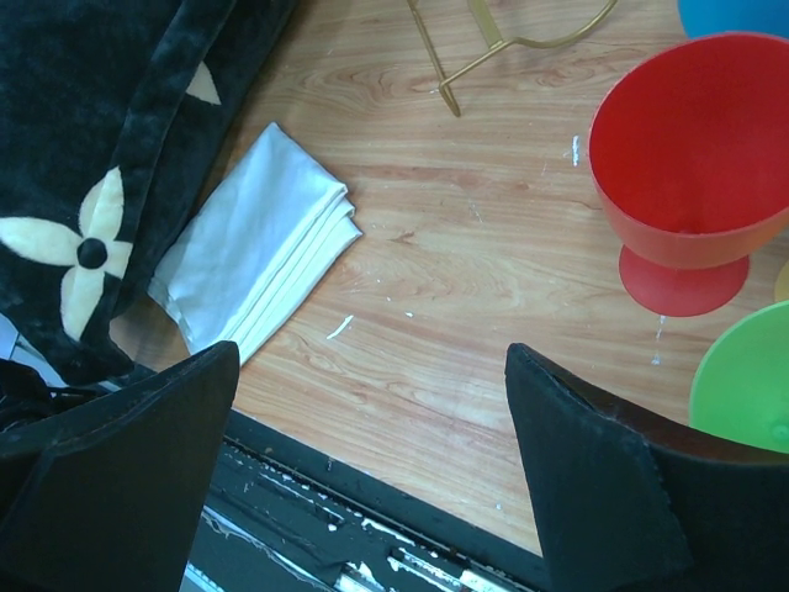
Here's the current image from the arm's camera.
Answer right or left: where is the white cloth at pixel (266, 234) relative to the red cup at pixel (688, 136) in the photo?

left

left or right: which way does the green cup at pixel (741, 382) go to reach the white cloth at pixel (266, 234)?

left

To land on the white cloth at pixel (266, 234), should the red cup at pixel (688, 136) move up or down on screen?

down

Which way, up or down in the image, would the white cloth at pixel (266, 234) have to slide to end up at the green cup at pixel (741, 382)?

down

